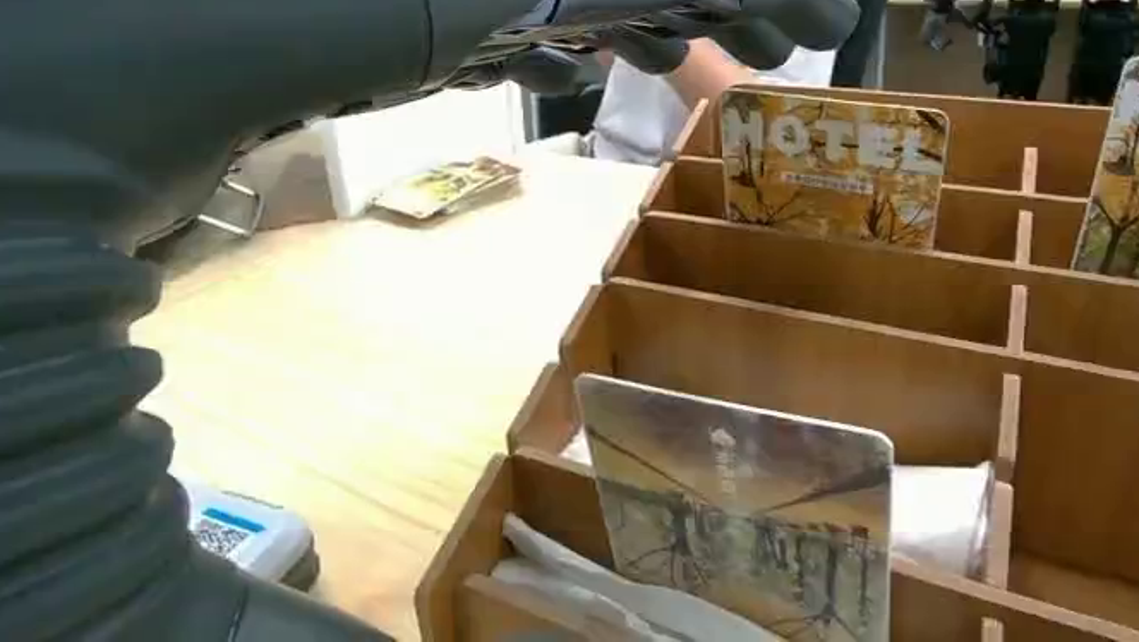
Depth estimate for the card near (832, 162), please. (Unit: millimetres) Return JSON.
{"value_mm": 178}
